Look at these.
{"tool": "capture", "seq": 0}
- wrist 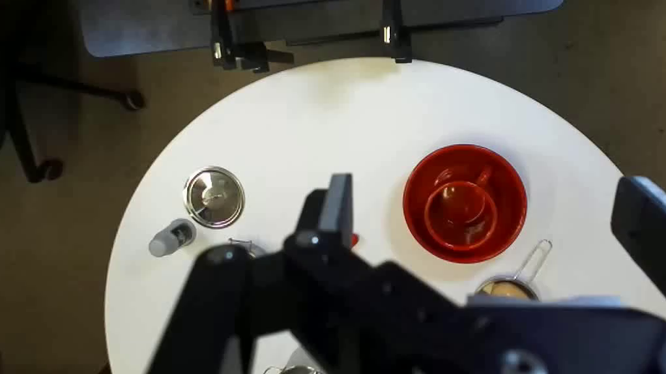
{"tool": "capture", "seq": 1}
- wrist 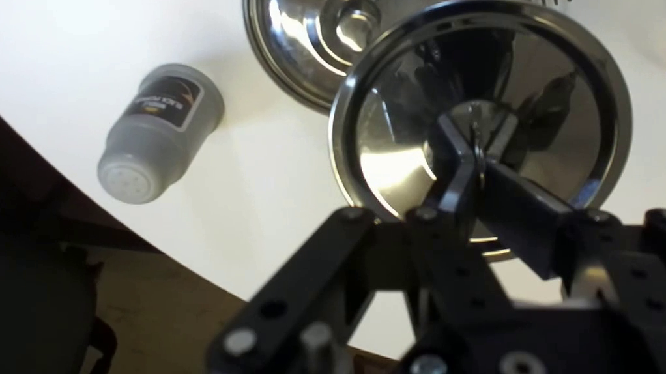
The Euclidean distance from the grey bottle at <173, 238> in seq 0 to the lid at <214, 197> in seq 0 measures 8.2 cm.
